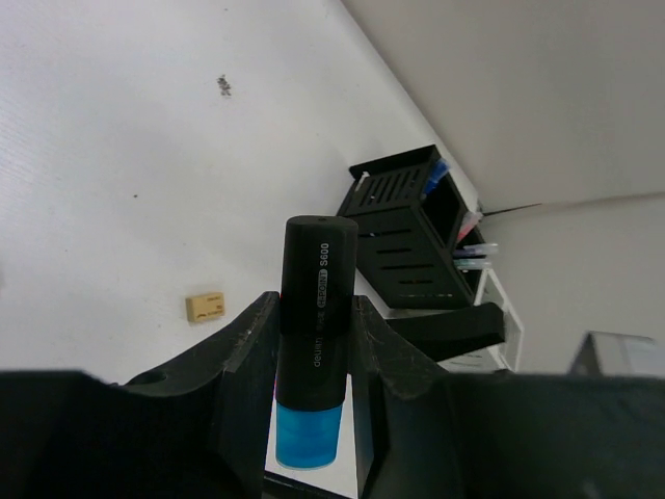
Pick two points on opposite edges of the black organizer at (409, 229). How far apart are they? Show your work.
True size ~ 20.8 cm
Edges: (388, 157), (428, 308)
Apparent size = sqrt((428 - 388)**2 + (308 - 157)**2) = 156 px
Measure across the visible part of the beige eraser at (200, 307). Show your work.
True size ~ 3.3 cm
Edges: (187, 311), (224, 303)
Apparent size = sqrt((224 - 187)**2 + (311 - 303)**2) = 38 px
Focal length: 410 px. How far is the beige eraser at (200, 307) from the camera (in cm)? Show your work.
Distance from the camera = focal length * true size / apparent size = 410 * 3.3 / 38 = 35.6 cm
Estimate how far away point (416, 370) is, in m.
0.079
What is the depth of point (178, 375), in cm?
7.5
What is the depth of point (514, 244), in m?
0.913
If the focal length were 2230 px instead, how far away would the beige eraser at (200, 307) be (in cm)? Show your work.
Distance from the camera = focal length * true size / apparent size = 2230 * 3.3 / 38 = 193.7 cm
